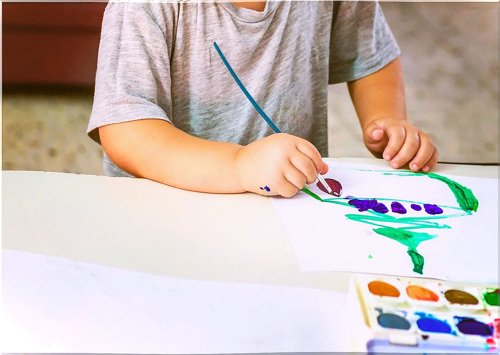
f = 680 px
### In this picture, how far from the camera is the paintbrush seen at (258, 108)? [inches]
26 in.

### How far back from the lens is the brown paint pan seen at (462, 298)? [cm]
43 cm.

